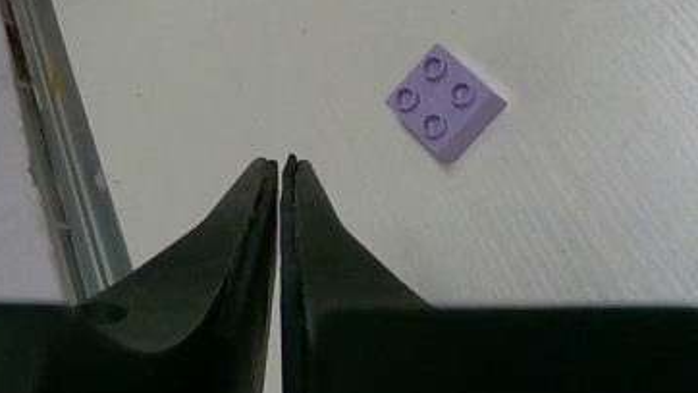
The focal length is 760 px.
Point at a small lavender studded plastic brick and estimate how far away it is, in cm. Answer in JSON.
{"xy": [442, 103], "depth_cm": 28.6}
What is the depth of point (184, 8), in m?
0.392
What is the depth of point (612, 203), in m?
0.264
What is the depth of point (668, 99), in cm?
26.3
